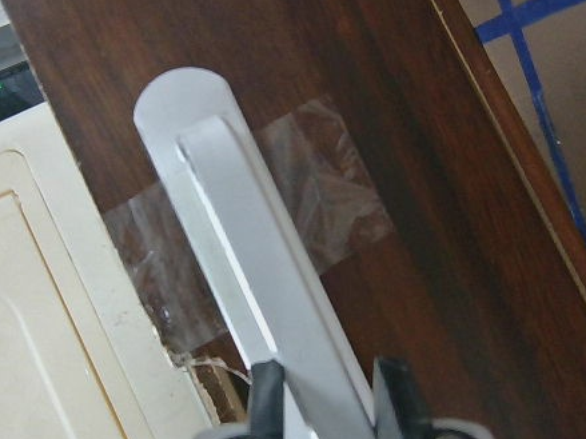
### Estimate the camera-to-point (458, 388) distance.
~201 mm

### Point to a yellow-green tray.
can't see any yellow-green tray

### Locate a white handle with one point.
(248, 272)

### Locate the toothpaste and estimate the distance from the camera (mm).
not in frame

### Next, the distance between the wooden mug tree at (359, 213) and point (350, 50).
not in the image

